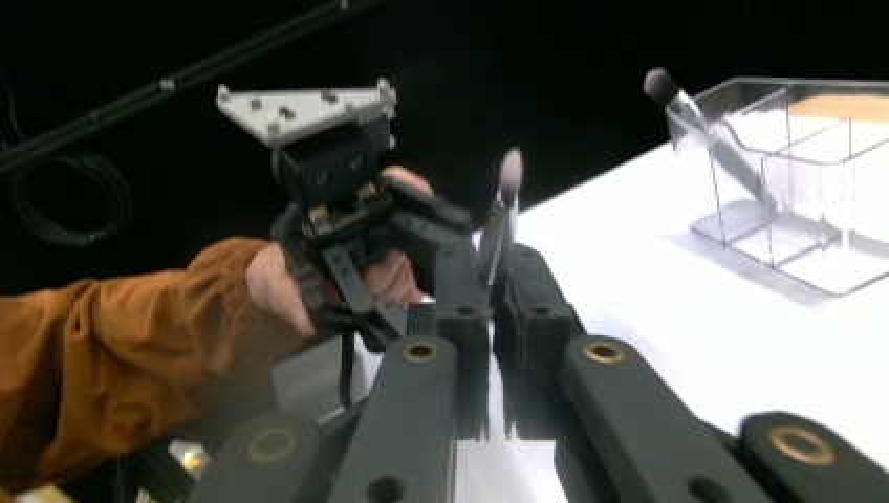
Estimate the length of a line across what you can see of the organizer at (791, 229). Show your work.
Real size ≈ 12.4 cm
Opposite edges: (777, 80), (777, 269)
Apparent size = 269 − 80 = 189 px
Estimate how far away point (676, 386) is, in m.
0.251
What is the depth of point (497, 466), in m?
0.254
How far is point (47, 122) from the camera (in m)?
0.784
